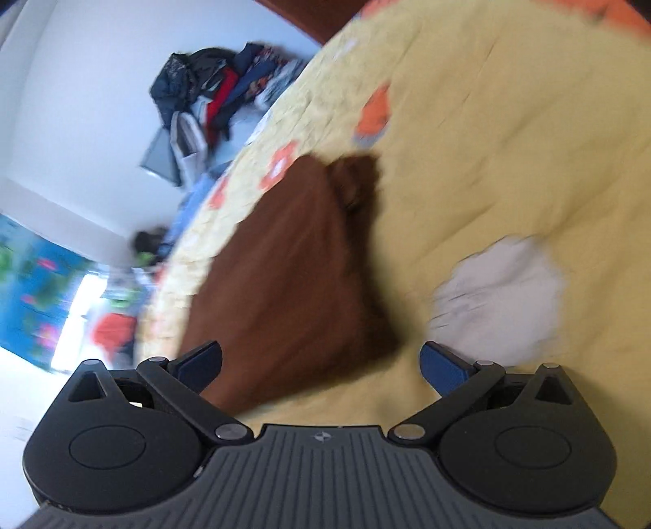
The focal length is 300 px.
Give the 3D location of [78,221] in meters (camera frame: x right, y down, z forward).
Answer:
(-2.551, -0.541, 2.369)

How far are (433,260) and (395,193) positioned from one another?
6.7 cm

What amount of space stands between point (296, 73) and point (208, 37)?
79.2cm

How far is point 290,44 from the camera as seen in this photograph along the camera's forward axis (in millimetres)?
1834

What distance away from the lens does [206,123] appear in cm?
174.5

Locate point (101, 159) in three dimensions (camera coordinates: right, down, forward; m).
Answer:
(-2.049, -1.059, 2.114)

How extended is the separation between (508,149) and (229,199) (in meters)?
0.566

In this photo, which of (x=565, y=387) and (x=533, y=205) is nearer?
(x=565, y=387)

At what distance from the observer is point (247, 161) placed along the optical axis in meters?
0.616

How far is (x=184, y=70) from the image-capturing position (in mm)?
1575

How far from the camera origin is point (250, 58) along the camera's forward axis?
5.523 feet

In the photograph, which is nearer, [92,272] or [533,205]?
[533,205]

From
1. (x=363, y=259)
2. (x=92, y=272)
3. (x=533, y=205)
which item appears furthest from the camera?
(x=92, y=272)

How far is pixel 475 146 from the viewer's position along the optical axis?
16.3 cm

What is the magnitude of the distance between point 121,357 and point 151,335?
453mm

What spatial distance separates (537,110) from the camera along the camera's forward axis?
129 millimetres

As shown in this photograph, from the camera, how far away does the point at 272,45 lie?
181.4cm

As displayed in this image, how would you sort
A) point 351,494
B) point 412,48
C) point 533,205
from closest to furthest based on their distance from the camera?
point 351,494
point 533,205
point 412,48

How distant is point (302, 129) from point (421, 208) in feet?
1.027

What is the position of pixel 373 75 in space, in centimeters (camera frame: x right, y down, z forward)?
(6.1, -23.8, 30.5)

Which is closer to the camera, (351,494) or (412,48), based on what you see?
(351,494)

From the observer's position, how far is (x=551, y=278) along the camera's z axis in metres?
0.110

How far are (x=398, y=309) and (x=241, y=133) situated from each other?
200.0cm
